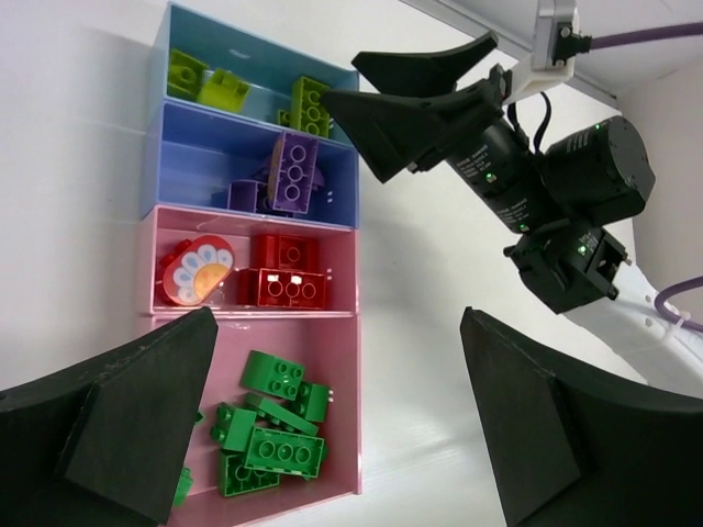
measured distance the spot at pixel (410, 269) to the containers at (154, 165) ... 303 millimeters
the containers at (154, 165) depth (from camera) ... 302 millimeters
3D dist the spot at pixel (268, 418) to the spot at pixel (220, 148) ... 240 millimeters
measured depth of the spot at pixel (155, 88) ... 325 millimeters
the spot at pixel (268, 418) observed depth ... 373 millimeters
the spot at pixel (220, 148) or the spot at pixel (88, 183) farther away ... The spot at pixel (220, 148)
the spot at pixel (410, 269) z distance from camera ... 510 millimeters
